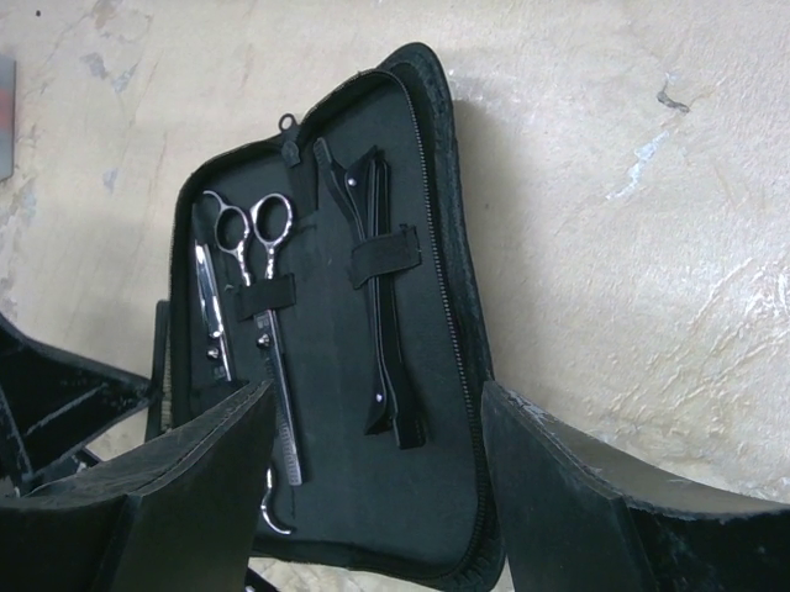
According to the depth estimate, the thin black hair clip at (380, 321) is 0.214 m from the camera.
